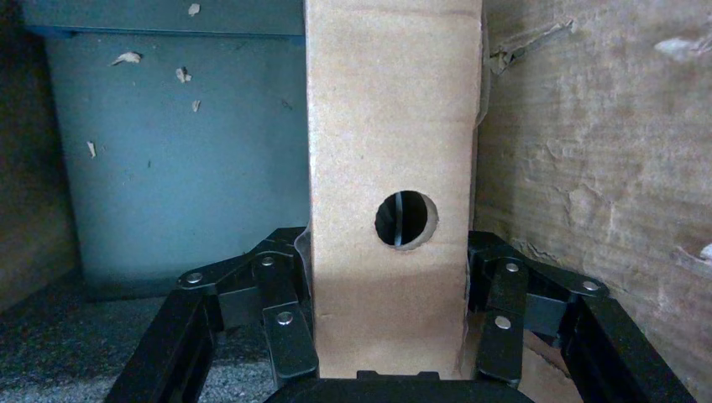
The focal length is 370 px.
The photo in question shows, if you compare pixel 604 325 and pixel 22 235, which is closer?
pixel 604 325

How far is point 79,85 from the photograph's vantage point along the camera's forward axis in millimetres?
212

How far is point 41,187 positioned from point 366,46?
221 millimetres

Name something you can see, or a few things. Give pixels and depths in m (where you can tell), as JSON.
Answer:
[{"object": "box", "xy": [391, 126], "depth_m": 0.112}, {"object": "carton wall", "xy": [604, 167]}]

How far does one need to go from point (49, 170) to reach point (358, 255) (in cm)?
21.3

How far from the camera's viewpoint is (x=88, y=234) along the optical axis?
23.4 centimetres

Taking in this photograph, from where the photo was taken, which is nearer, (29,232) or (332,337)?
(332,337)

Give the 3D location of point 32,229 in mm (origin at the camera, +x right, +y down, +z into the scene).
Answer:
(-192, 14, 214)

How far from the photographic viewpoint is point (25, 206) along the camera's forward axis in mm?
209

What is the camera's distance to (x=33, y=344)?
0.639 feet

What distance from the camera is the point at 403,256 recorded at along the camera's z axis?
0.389 feet

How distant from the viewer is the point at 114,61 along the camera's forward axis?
0.211 metres

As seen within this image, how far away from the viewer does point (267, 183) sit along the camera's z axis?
0.245 metres

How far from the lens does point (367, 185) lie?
11.4 centimetres

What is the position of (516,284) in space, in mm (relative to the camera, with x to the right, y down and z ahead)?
(46, 23, 106)

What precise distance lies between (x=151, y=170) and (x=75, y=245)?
7.4cm
